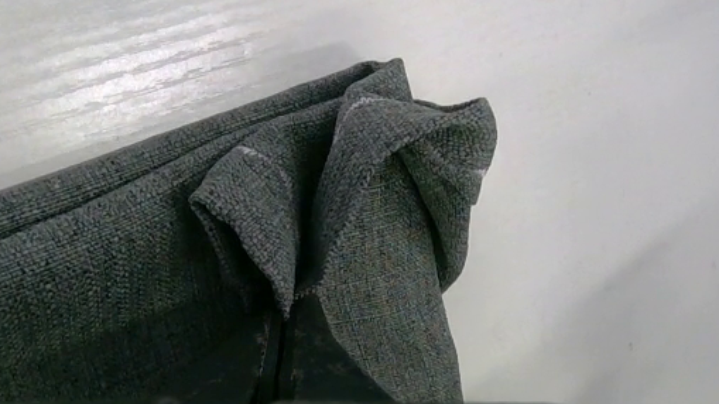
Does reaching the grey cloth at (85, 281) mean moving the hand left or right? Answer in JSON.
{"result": "left"}
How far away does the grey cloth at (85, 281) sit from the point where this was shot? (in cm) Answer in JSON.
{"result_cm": 11.9}
